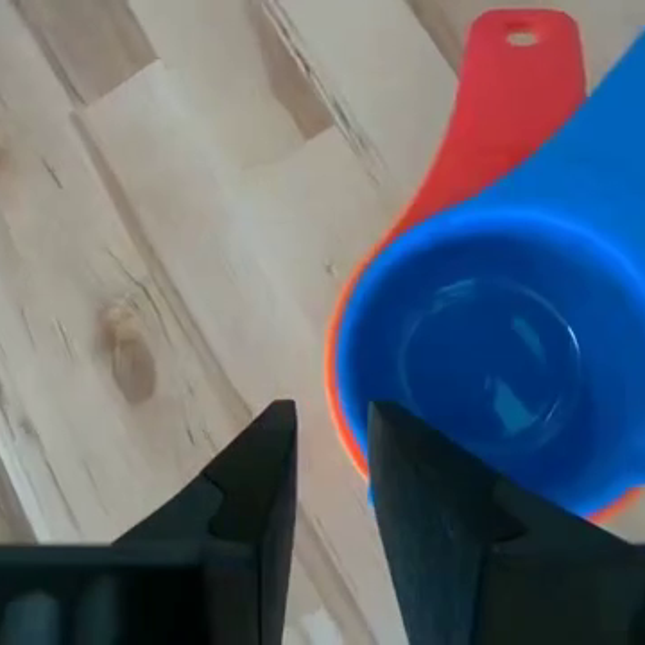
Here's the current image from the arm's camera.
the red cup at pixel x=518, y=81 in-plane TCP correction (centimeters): 5.0 right, 6.4 up
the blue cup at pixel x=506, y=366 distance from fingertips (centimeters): 6.1
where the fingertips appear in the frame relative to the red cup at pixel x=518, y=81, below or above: below
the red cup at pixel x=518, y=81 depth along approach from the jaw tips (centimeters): 6.6
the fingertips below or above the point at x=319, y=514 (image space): above
